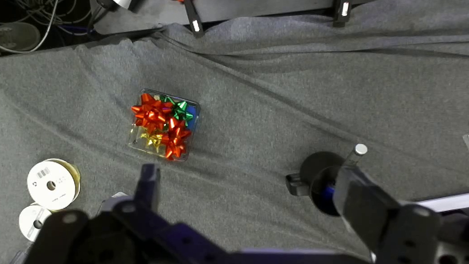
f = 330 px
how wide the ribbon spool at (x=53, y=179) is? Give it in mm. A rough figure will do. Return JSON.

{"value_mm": 112}

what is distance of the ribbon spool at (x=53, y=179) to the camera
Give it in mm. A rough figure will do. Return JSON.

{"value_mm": 677}

